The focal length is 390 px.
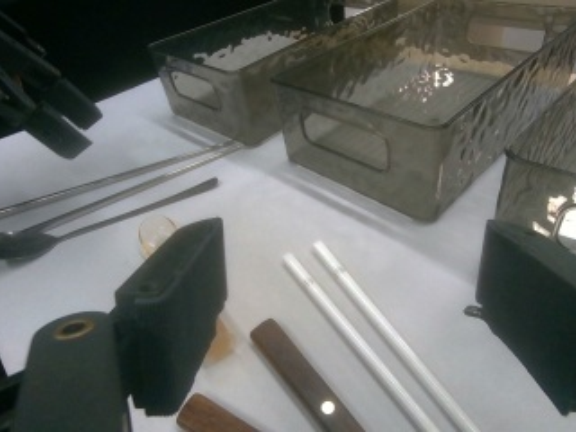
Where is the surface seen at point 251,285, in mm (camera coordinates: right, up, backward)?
(-23, -44, -254)

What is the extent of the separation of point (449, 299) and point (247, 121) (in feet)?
0.786

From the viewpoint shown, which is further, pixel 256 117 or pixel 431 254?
pixel 256 117

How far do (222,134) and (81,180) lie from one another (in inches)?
5.55

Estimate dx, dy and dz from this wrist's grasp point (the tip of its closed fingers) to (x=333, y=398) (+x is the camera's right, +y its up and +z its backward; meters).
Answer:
(0.005, -0.079, -0.070)

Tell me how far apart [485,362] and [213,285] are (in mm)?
162

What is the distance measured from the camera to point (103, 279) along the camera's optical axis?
281 mm

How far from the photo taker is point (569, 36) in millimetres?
311

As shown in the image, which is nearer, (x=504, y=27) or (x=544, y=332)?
(x=544, y=332)

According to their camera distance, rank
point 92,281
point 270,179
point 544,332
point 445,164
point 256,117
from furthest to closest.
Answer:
point 256,117 > point 270,179 > point 92,281 > point 445,164 > point 544,332

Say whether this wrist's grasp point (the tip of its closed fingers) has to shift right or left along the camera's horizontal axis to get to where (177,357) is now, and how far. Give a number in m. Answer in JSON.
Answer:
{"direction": "left", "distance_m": 0.037}

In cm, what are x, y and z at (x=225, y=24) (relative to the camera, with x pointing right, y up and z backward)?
(-7.4, 23.1, -47.6)

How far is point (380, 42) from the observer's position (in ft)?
1.257

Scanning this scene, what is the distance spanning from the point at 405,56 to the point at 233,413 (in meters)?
0.386

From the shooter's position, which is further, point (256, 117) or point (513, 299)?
point (256, 117)

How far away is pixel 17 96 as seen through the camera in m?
0.277

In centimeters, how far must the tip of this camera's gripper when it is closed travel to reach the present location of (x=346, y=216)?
17.9

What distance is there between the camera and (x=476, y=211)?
0.885ft

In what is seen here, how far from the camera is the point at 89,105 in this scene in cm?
34.9

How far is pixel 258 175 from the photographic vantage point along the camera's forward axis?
0.348 m

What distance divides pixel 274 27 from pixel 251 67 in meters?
0.221

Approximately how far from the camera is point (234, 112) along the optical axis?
0.368 metres

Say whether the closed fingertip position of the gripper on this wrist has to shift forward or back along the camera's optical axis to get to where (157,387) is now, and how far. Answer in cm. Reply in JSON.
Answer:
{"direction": "back", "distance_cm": 4.0}

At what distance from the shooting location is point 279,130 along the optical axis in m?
0.398

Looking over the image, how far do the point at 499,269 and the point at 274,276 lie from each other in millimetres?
184

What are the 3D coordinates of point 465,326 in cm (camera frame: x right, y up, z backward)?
(9.6, -6.0, -20.6)

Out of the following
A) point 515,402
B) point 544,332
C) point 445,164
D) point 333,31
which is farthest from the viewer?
point 333,31
